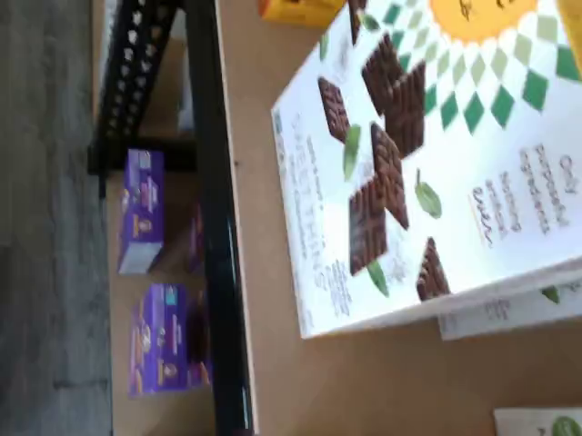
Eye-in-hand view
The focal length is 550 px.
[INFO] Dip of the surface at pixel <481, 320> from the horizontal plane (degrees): 90
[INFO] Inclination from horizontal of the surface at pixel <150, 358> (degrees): 80
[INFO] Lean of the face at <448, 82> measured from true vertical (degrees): 2
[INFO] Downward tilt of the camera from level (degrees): 60
